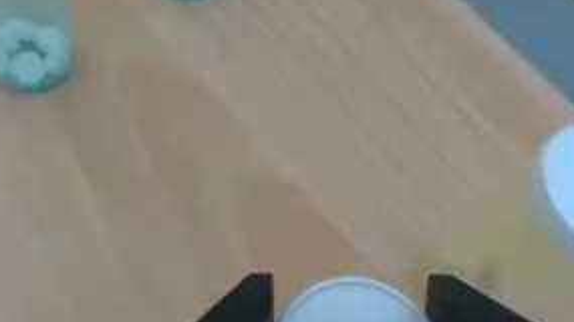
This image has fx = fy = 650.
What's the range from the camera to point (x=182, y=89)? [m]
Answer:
approximately 0.180 m
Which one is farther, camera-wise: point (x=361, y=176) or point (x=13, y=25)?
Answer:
point (x=361, y=176)
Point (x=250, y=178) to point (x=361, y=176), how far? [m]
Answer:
approximately 0.031 m
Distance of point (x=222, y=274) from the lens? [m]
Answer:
approximately 0.157 m
